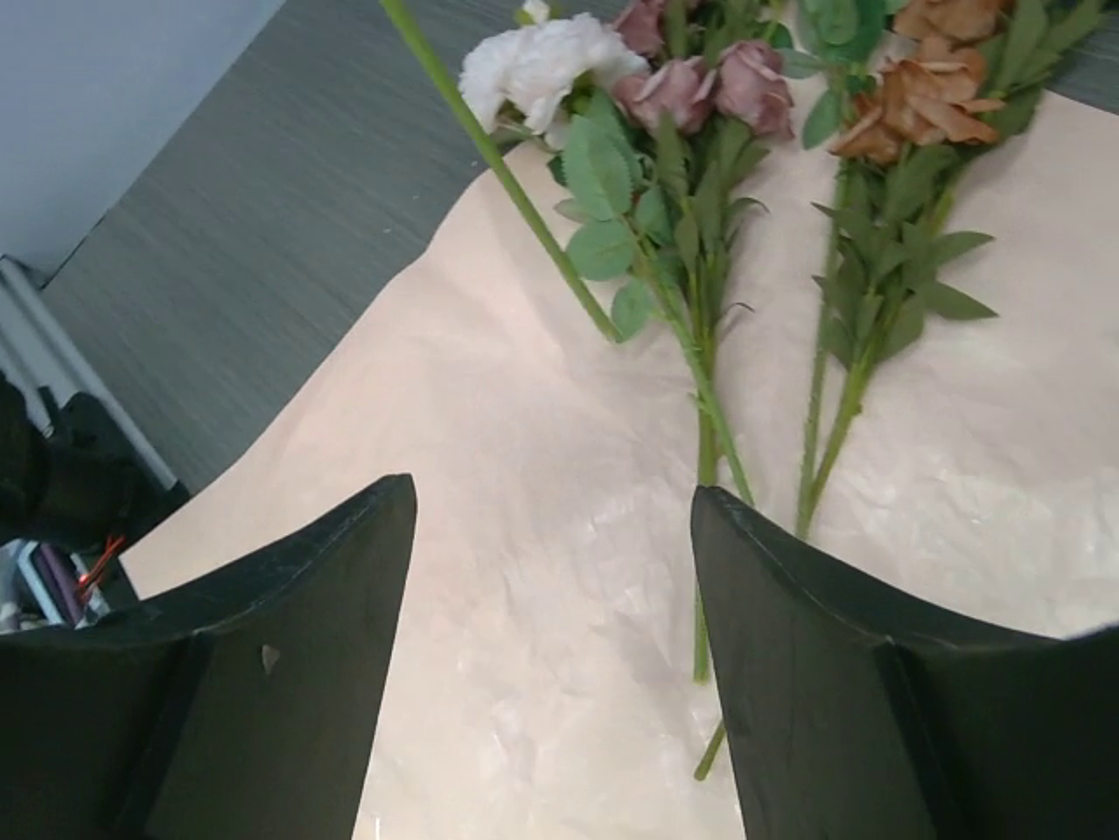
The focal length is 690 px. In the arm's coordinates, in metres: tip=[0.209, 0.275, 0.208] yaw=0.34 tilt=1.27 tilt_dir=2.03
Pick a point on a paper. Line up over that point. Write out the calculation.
Paper: pixel (546, 716)
Going straight down, the gripper lands at: (698, 601)
Offset right in the image ≈ -0.075 m
Offset up in the image ≈ -0.050 m
Image right, in the arm's axes = (cos(yaw), sin(yaw)) = (cos(0.34), sin(0.34)) = (0.943, 0.333)
Image up, in the arm's axes = (-sin(yaw), cos(yaw)) = (-0.333, 0.943)
Move = offset right * image right + offset up * image up = -0.075 * (0.943, 0.333) + (-0.050) * (-0.333, 0.943) = (-0.054, -0.072) m
New position = tip + move = (0.209, 0.275) + (-0.054, -0.072) = (0.155, 0.203) m
Distance to move = sqrt((-0.054)^2 + (-0.072)^2) = 0.090 m
Lined up before the move (within 0.02 m)? 0.090 >= 0.02, so no
